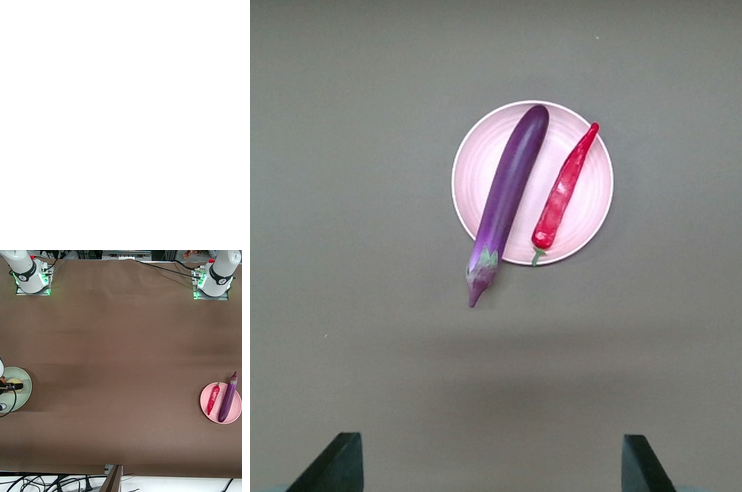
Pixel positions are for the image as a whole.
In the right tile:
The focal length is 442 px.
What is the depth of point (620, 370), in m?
0.572
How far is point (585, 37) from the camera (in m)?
0.535
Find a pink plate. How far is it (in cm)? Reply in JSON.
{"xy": [592, 222], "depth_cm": 53.9}
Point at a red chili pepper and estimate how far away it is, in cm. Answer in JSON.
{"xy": [563, 188], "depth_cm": 52.0}
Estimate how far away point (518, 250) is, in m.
0.552
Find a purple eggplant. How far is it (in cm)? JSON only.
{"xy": [508, 200], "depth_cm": 51.3}
